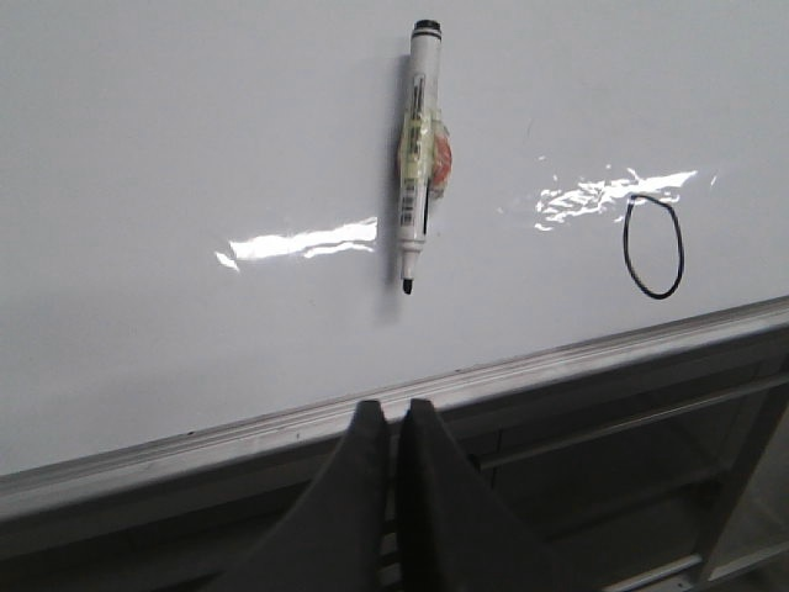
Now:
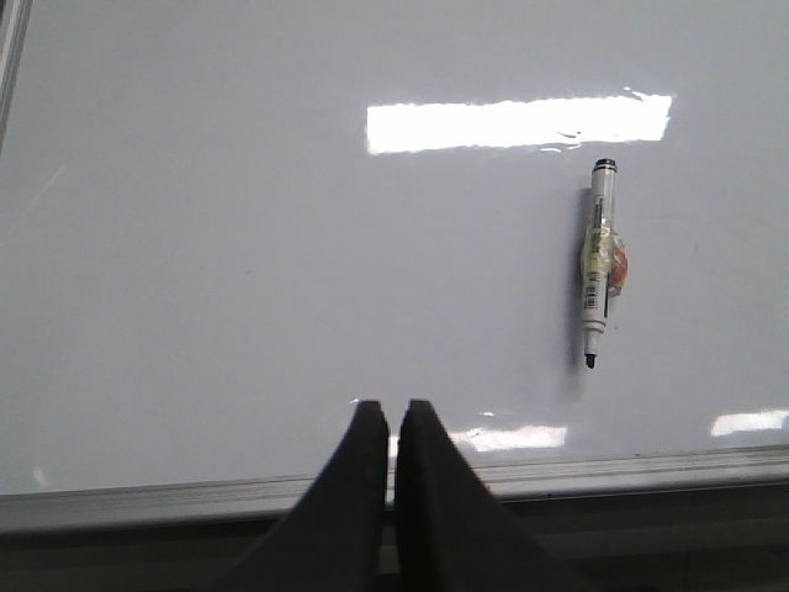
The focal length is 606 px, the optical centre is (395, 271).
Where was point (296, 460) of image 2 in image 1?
[54, 448]
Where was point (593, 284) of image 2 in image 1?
[411, 194]
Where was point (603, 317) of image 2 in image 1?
[421, 234]
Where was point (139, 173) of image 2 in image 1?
out of view
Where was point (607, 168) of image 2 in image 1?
[428, 34]
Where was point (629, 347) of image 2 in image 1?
[452, 254]
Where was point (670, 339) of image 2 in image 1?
[495, 241]
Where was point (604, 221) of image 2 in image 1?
[425, 110]
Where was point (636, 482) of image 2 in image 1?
[455, 401]
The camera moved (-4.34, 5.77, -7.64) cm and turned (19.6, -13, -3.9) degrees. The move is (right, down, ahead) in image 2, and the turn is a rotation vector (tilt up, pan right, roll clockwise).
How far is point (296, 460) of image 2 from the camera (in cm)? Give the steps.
Match in image 1: (54, 448)
Lens distortion: small
With the camera's turn undone = (54, 448) rotated by (-19.6, 13, 3.9) degrees = (160, 652)
Disparity in y = 652 - 460 = 192 px
Pixels from centre = 652 - 271 = 381 px
Depth = (focal length * move down - pixels from centre * move ahead) / disparity = (606 * 5.77 - 381 * (-7.64)) / 192 = (3496.62 - (-2910.84)) / 192 = 6407.46 / 192 = 33.4 cm
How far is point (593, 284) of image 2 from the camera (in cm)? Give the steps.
Match in image 1: (411, 194)
Lens distortion: small
With the camera's turn undone = (411, 194) rotated by (-19.6, 13, 3.9) degrees = (553, 412)
Disparity in y = 412 - 284 = 128 px
Pixels from centre = 412 - 271 = 141 px
Depth = (focal length * move down - pixels from centre * move ahead) / disparity = (606 * 5.77 - 141 * (-7.64)) / 128 = (3496.62 - (-1077.24)) / 128 = 4573.86 / 128 = 35.7 cm
